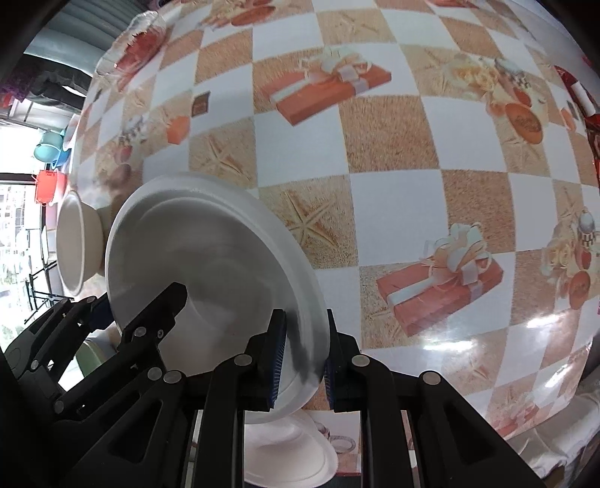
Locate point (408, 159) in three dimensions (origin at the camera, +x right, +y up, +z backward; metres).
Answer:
(0.081, 0.072, -0.150)

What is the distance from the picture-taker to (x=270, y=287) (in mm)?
150

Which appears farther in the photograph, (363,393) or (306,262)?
(306,262)

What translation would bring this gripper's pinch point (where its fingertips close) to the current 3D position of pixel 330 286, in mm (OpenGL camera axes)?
(21, 13, -43)

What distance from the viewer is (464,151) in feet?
0.45

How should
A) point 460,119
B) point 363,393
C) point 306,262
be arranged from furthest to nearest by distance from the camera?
point 460,119 → point 306,262 → point 363,393

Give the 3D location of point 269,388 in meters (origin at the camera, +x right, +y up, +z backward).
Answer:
(-0.011, -0.045, -0.069)

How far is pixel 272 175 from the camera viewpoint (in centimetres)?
17.4

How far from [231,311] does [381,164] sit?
0.15 metres

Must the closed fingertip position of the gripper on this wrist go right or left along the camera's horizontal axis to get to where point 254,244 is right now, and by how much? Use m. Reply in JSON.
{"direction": "left", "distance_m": 0.029}

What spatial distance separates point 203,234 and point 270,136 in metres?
0.10

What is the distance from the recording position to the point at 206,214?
0.13 meters

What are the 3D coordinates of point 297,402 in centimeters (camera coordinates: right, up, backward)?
(-0.2, -7.6, -10.3)

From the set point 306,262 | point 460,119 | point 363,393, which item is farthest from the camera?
point 460,119

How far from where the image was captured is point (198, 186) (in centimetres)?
10.3

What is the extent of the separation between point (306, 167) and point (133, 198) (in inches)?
4.87

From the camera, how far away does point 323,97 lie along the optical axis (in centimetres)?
15.9

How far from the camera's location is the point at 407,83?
141 mm

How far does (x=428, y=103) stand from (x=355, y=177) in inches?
3.81

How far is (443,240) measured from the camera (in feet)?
0.49

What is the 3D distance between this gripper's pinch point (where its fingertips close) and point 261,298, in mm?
38

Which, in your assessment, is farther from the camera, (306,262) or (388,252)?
(388,252)

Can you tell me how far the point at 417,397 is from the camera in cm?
6.1

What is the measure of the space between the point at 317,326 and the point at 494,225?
0.16 m

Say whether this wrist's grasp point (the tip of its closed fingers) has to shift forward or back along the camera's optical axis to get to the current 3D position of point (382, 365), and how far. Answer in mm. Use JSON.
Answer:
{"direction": "back", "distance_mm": 56}

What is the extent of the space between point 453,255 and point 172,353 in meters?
0.22

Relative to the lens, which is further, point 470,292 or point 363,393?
point 470,292
